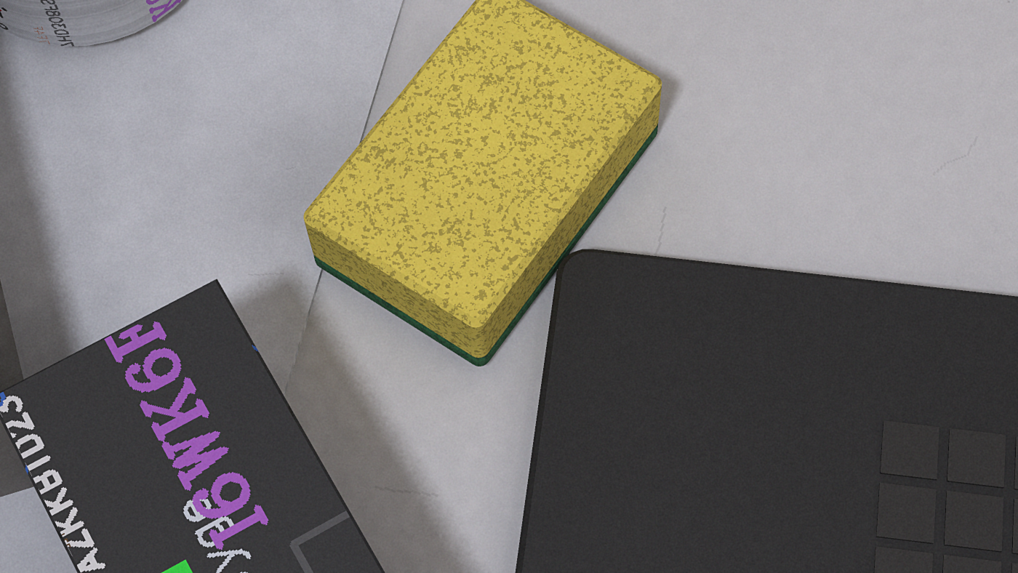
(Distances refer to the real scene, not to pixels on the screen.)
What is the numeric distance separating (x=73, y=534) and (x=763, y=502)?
0.634 feet

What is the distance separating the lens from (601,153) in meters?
0.58

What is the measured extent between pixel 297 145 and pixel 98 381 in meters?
0.13

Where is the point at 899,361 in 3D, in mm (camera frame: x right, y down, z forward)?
(115, 22, 579)

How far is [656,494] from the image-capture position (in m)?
0.56

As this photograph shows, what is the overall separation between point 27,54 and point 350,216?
0.14 meters

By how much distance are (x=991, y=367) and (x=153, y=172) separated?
0.866 ft

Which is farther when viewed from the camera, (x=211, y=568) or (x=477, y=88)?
(x=477, y=88)

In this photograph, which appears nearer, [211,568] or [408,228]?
[211,568]

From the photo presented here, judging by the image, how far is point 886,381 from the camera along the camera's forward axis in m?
0.58

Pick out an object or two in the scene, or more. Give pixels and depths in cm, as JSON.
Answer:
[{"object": "sponge", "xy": [484, 174], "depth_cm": 58.1}]

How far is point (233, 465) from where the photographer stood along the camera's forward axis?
0.51 metres

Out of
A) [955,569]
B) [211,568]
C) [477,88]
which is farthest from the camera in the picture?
[477,88]

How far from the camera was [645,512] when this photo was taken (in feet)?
1.84

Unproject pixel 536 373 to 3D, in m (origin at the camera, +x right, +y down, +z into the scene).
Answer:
(0.008, 0.026, 0.593)

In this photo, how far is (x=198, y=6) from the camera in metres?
0.65

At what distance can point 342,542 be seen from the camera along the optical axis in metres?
0.50

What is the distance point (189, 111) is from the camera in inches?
24.81
